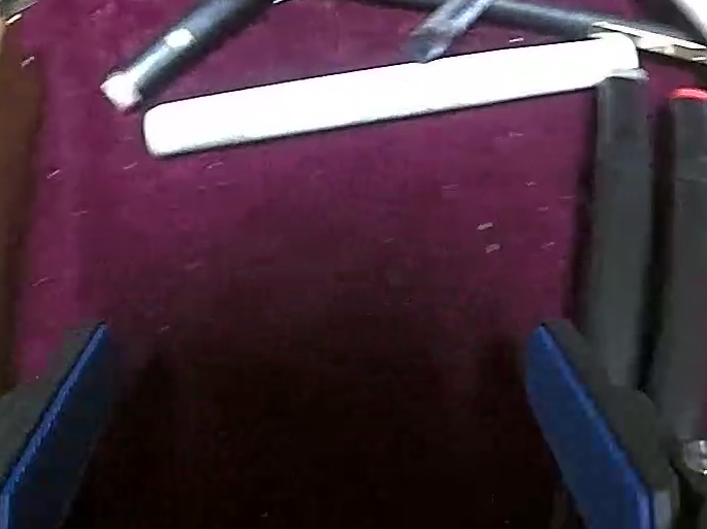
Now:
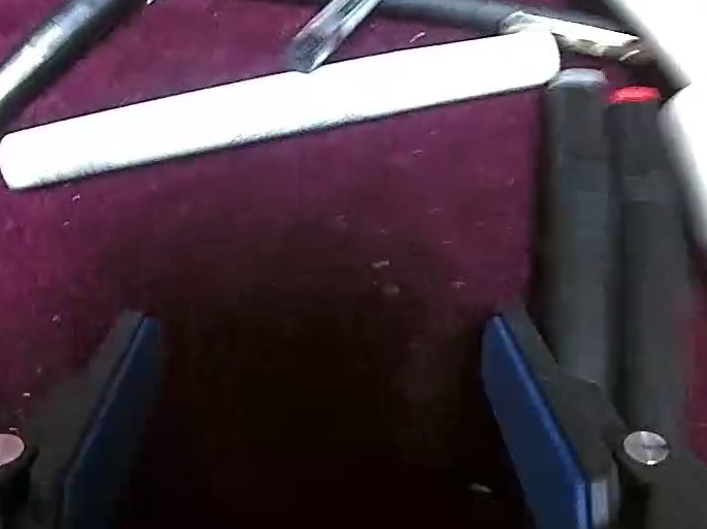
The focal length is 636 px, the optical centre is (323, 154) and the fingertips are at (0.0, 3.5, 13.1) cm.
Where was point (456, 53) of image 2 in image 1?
[549, 53]
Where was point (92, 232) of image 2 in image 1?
[228, 193]
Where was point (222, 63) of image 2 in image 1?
[346, 55]
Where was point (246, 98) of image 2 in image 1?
[369, 84]
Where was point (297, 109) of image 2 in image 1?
[415, 96]
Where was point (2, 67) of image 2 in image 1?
[146, 52]
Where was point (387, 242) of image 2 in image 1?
[490, 208]
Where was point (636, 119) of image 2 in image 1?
[693, 114]
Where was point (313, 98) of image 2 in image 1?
[427, 87]
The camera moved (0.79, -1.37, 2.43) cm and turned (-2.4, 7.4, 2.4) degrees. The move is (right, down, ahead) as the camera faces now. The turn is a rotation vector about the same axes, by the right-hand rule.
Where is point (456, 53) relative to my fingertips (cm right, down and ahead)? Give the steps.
Same point in image 1: (549, 53)
Lens distortion: too large to triangulate
Depth: about 15.4 cm
Right of the camera = (x - centre x) * depth / focal length = (456 - 323) * 15.4 / 636 = 3.2 cm
Down from the camera = (y - centre y) * depth / focal length = (53 - 154) * 15.4 / 636 = -2.4 cm
Offset = (right, down, depth) - fingertips = (3.2, -2.4, 15.4) - (0.0, 3.5, 13.1) = (3.2, -5.9, 2.3) cm
Between the fingers? no
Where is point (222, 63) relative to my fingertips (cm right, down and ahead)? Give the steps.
Same point in image 1: (346, 55)
Lens distortion: small
Corrected for the turn = (346, 55) rotated by (2.4, -7.4, -2.4) degrees = (259, 28)
Disparity in x = 259 - 222 = 37 px
Pixels from centre = 259 - 323 = -64 px
Depth = (focal length * move right - pixels from centre * move ahead) / disparity = (636 * 0.79 - (-64) * 2.43) / 37 = (502.44 - (-155.52)) / 37 = 657.96 / 37 = 17.8 cm
Right of the camera = (x - centre x) * depth / focal length = (222 - 323) * 17.8 / 636 = -2.8 cm
Down from the camera = (y - centre y) * depth / focal length = (63 - 154) * 17.8 / 636 = -2.5 cm
Offset = (right, down, depth) - fingertips = (-2.8, -2.5, 17.8) - (0.0, 3.5, 13.1) = (-2.8, -6.0, 4.7) cm
Between the fingers? no
